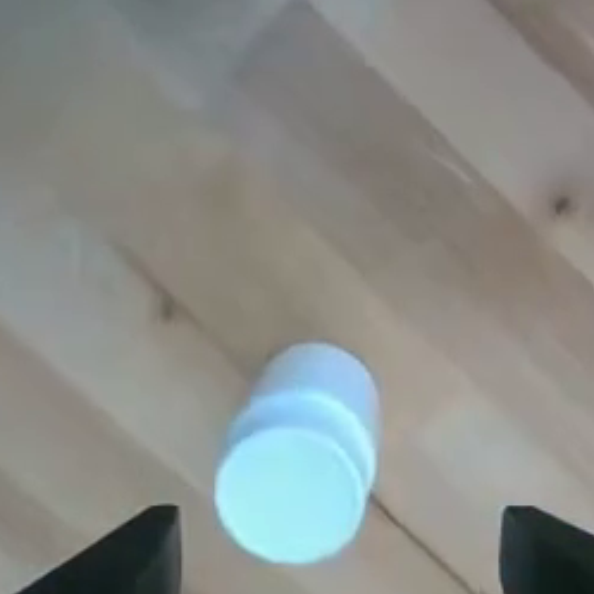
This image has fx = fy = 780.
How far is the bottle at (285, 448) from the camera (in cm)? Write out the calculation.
Physical span ≈ 3.6 cm
Opposite edges: (226, 431), (375, 475)
Apparent span = sqrt((375 - 226)^2 + (475 - 431)^2) = 155 px
Depth = focal length * physical span / apparent span = 780 * 3.6 / 155 = 18.1 cm
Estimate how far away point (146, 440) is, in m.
0.257
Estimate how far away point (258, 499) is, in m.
0.178
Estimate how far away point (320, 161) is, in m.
0.220
